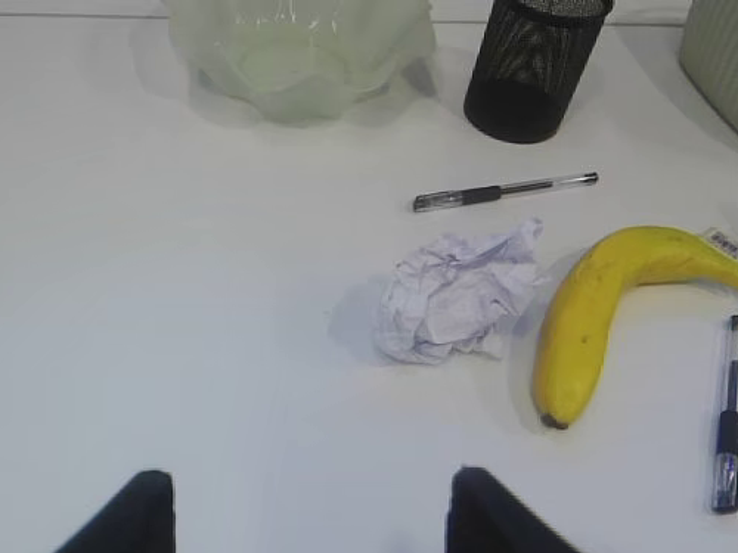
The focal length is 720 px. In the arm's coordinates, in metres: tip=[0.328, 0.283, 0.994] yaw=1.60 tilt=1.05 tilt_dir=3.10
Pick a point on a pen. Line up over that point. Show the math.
Pen: at (728, 471)
Spot straight below the gripper: below the picture
Error right in the picture ≈ 0.256 m
Error up in the picture ≈ 0.139 m
Picture right, in the arm's axes = (cos(yaw), sin(yaw)) = (cos(1.60), sin(1.60)) = (-0.029, 1.000)
Picture up, in the arm's axes = (-sin(yaw), cos(yaw)) = (-1.000, -0.029)
Move = error right × picture right + error up × picture up = 0.256 × (-0.029, 1.000) + 0.139 × (-1.000, -0.029) = (-0.146, 0.252) m
Goal = tip + move = (0.328, 0.283) + (-0.146, 0.252) = (0.182, 0.535) m
Length of the move = √((-0.146)² + 0.252²) = 0.291 m
Lined up before the move (within 0.02 m)? 0.291 ≥ 0.02, so no
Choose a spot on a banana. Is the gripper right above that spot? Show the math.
Banana: at (642, 254)
Spot straight below the gripper: below the picture
Error right in the picture ≈ 0.235 m
Error up in the picture ≈ 0.273 m
Picture right, in the arm's axes = (cos(yaw), sin(yaw)) = (cos(1.60), sin(1.60)) = (-0.029, 1.000)
Picture up, in the arm's axes = (-sin(yaw), cos(yaw)) = (-1.000, -0.029)
Move = error right × picture right + error up × picture up = 0.235 × (-0.029, 1.000) + 0.273 × (-1.000, -0.029) = (-0.280, 0.227) m
Goal = tip + move = (0.328, 0.283) + (-0.280, 0.227) = (0.048, 0.510) m
Length of the move = √((-0.280)² + 0.227²) = 0.360 m
Lined up (within 0.02 m)? 0.360 ≥ 0.02, so no
